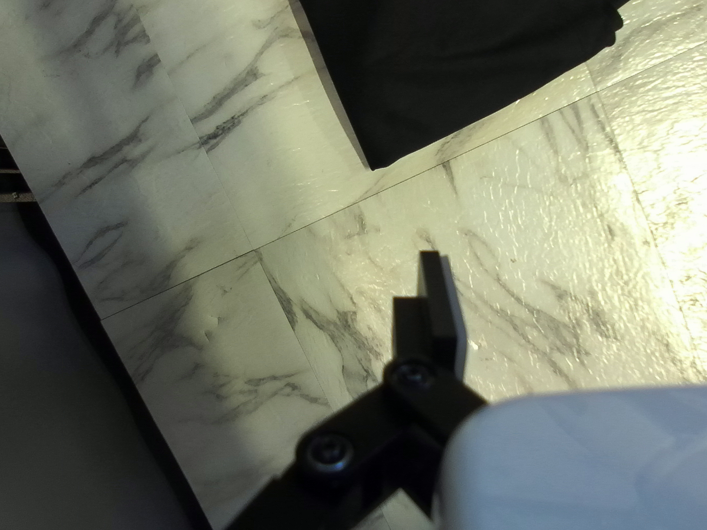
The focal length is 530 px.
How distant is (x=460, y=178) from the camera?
43.8 centimetres

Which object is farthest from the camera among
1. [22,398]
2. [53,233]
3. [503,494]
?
[53,233]

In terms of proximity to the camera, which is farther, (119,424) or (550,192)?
(119,424)

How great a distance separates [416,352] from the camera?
11.5 cm

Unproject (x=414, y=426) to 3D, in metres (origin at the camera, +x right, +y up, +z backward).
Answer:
(0.012, -0.031, -0.101)

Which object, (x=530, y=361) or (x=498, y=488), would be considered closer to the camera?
(x=498, y=488)

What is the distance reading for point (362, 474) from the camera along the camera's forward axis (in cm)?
9.6

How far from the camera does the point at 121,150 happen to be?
464 mm

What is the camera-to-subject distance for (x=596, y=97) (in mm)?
419

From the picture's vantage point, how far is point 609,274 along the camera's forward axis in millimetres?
436

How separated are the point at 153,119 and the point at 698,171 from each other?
443 millimetres

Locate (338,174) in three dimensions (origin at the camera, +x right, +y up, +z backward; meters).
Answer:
(-0.012, 0.074, -0.448)

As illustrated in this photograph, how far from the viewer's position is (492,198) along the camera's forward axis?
1.436 feet

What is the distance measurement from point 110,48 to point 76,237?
0.526 feet

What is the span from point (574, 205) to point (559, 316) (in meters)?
0.092

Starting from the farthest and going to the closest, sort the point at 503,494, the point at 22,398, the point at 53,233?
the point at 53,233 > the point at 22,398 > the point at 503,494

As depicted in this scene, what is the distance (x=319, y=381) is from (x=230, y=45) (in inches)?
11.38

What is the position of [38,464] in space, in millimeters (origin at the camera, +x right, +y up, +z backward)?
(-233, -148, -404)

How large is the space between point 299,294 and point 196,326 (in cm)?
9.6

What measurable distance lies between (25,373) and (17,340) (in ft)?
0.089

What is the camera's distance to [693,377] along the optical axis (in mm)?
439

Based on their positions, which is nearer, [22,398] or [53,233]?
[22,398]

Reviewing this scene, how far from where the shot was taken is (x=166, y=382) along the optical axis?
48.6cm
